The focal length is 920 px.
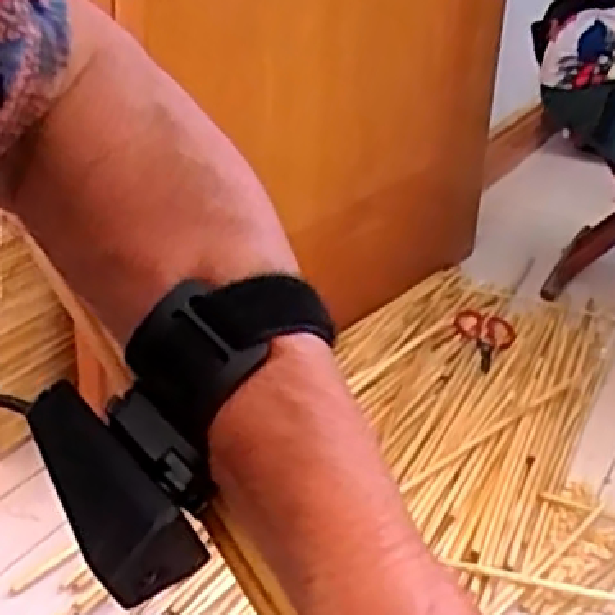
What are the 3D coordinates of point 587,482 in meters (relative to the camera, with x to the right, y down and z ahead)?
(0.335, 0.210, 1.093)

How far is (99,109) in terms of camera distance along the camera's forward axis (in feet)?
0.93

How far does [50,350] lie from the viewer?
1113mm

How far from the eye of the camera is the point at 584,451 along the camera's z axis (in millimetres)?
1158

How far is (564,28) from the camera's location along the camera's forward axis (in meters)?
1.34

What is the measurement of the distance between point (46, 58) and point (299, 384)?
125 millimetres

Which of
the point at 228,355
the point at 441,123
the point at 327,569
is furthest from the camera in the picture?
the point at 441,123

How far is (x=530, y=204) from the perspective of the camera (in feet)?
5.96

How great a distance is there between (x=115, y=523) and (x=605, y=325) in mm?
1271

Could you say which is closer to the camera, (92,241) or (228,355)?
(228,355)

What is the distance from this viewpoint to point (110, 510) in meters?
0.27

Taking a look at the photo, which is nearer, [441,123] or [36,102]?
[36,102]

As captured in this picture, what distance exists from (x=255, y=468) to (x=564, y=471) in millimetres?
933

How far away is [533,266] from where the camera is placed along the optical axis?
64.19 inches

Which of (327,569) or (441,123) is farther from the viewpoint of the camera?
(441,123)

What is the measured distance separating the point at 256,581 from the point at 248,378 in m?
0.07

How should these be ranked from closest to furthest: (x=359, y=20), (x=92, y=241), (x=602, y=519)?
(x=92, y=241), (x=602, y=519), (x=359, y=20)

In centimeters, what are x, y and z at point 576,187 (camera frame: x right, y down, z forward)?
(55.6, -24.7, 187.4)

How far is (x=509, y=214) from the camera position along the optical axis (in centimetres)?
177.5

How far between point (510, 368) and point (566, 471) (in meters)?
0.20

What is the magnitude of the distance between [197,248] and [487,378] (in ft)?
3.35

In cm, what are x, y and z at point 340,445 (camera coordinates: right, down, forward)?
(0.9, 3.7, 25.0)

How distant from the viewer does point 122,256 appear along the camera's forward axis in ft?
0.91
